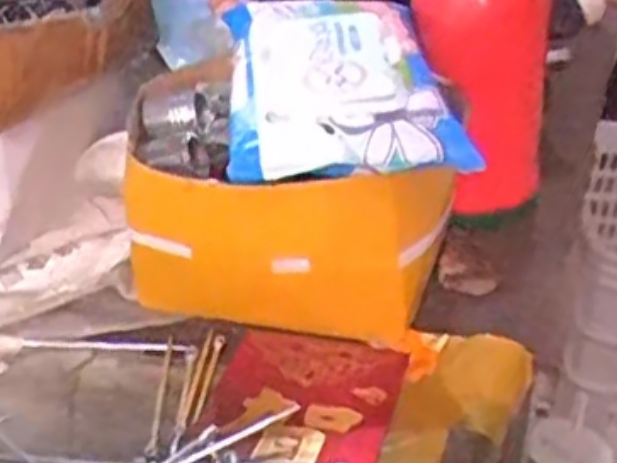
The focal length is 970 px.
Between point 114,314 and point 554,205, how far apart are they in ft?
2.151

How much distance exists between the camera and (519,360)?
496 mm

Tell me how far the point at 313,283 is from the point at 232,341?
0.060m

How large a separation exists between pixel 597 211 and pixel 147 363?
1.230 meters

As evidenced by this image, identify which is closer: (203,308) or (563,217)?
(203,308)

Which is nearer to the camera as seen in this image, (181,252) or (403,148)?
(403,148)

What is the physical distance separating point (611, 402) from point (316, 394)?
0.906 meters

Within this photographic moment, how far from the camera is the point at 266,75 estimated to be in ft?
1.580

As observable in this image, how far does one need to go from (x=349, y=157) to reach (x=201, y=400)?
5.47 inches

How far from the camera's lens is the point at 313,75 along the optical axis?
47.1 cm

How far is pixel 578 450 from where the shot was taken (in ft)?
3.317

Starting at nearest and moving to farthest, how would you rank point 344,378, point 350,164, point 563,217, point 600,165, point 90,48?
1. point 350,164
2. point 344,378
3. point 90,48
4. point 563,217
5. point 600,165

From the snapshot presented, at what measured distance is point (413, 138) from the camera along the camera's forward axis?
44.1 centimetres

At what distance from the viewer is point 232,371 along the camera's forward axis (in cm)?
48.5

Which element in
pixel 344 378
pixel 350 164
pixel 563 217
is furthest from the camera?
pixel 563 217

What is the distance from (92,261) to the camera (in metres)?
0.555

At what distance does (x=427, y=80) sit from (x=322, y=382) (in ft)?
0.522

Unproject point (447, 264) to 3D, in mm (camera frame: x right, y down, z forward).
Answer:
(78, 18, 540)

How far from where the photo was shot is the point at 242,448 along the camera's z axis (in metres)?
0.442

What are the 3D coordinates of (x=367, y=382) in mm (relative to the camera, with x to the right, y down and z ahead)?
(29, 74, 479)

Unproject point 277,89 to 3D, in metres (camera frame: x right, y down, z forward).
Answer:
(-0.015, -0.069, 0.470)

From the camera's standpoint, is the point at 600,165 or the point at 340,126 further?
the point at 600,165

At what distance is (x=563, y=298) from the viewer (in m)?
1.162
